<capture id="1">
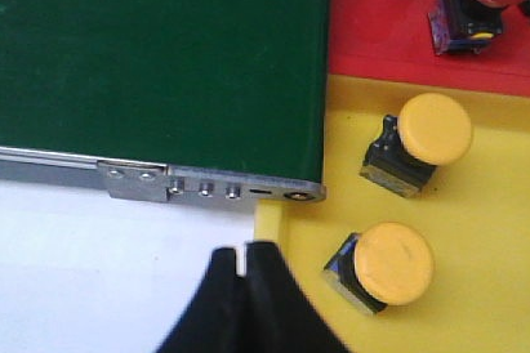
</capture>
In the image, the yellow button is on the right.
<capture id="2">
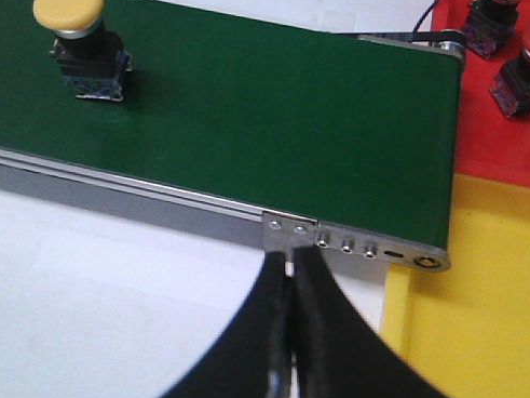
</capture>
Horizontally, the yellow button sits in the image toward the left.
